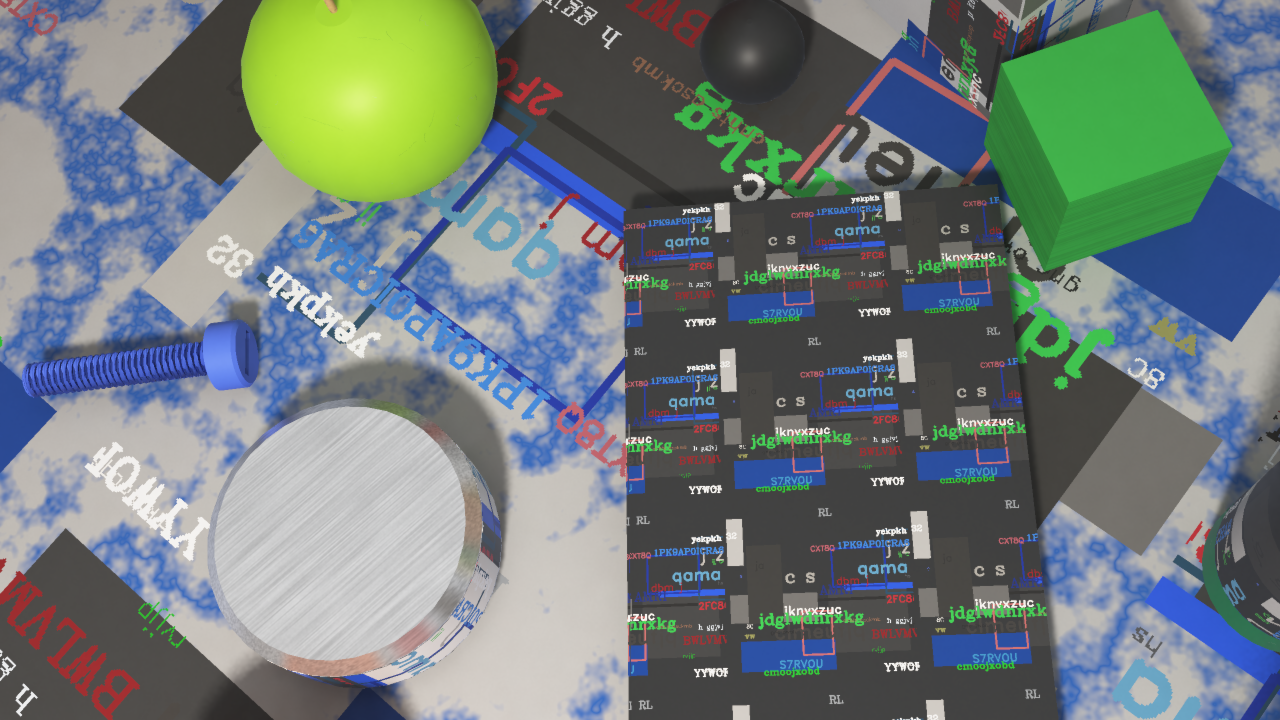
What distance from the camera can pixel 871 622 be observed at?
16.05 inches

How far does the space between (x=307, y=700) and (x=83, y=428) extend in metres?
0.126

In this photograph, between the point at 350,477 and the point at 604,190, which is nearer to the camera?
the point at 350,477

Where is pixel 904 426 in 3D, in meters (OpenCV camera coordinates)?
(0.080, 0.020, 0.427)

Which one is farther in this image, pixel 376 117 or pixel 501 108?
pixel 501 108

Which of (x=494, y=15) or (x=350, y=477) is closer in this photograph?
(x=350, y=477)

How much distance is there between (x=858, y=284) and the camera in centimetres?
44.4

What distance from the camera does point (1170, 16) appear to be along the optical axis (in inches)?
18.91

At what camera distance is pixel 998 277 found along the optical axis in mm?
439

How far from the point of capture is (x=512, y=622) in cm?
43.6

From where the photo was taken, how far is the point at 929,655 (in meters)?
0.402

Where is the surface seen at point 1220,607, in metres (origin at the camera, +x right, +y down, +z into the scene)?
(0.169, 0.072, 0.407)

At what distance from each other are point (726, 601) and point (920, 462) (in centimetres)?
7.2

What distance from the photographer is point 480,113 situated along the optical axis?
456 millimetres

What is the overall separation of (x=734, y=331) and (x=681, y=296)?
0.069ft

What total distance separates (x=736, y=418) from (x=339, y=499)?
123mm

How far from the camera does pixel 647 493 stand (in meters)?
0.429
